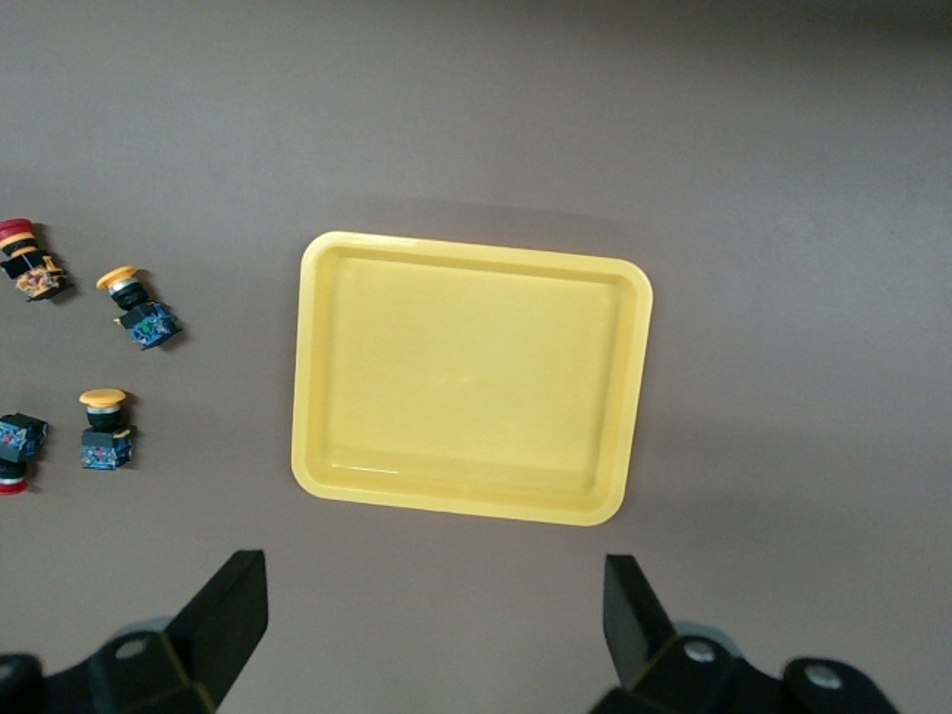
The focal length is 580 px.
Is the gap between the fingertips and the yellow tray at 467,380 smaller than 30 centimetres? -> No.
